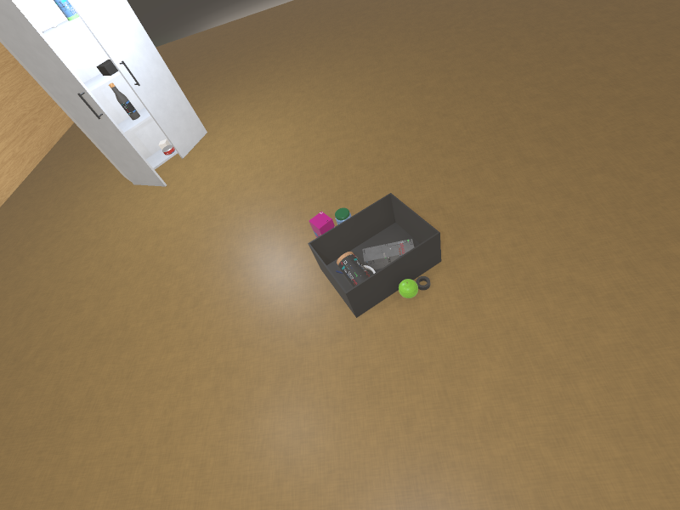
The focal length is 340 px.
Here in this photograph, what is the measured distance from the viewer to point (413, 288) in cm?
122.0

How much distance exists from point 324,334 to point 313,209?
0.700 m

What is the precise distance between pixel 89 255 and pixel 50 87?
3.019ft

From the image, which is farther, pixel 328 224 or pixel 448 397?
pixel 328 224

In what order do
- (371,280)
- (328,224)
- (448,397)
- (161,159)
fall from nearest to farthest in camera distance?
1. (448,397)
2. (371,280)
3. (328,224)
4. (161,159)

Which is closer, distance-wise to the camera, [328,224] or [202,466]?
[202,466]

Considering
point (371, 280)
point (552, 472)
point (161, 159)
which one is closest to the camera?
point (552, 472)

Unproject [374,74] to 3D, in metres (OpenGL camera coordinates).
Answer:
(0.252, 1.321, -2.489)

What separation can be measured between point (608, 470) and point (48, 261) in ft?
8.964

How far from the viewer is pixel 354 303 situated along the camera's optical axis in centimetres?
120.3

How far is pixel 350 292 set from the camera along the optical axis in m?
1.152

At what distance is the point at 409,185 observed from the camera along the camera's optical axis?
5.406 ft

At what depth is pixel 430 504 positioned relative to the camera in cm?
87.6

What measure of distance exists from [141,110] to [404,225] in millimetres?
2107

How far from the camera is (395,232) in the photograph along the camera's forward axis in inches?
58.24

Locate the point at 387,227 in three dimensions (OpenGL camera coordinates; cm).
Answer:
(20.9, 12.3, -150.9)

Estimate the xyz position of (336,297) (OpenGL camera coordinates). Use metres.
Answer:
(-0.015, -0.170, -1.348)

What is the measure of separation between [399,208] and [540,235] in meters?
0.540

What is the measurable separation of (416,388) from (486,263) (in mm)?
538

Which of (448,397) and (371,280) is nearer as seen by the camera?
(448,397)

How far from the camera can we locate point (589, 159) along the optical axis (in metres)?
1.464

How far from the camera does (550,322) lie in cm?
108.2

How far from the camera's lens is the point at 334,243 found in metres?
1.403
